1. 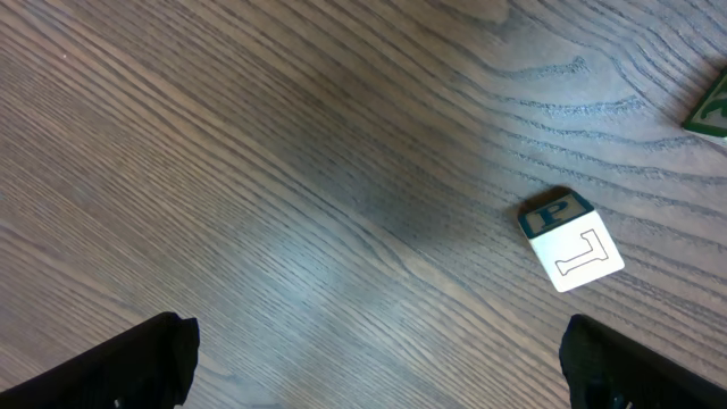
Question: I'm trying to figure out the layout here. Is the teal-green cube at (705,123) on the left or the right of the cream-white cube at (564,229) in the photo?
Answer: Right

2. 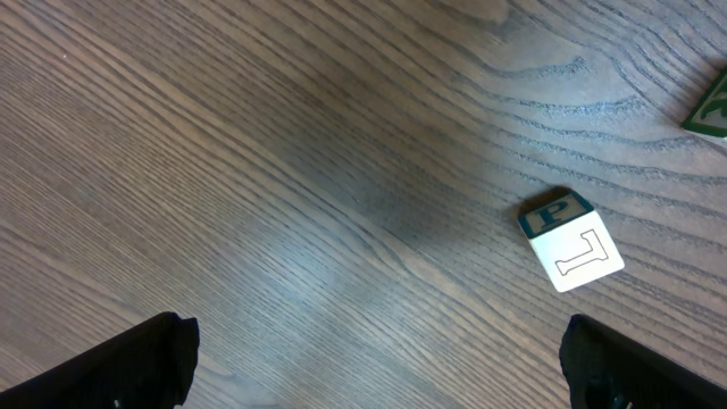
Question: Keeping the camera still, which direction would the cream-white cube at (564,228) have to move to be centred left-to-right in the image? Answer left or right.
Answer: Left

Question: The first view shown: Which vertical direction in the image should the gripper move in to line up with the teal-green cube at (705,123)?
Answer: Up

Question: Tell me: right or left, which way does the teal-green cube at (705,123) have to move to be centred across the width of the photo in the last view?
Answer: Left

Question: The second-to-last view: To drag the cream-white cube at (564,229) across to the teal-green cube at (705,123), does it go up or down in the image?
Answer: Up

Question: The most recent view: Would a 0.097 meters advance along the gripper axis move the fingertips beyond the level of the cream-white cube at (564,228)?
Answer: Yes

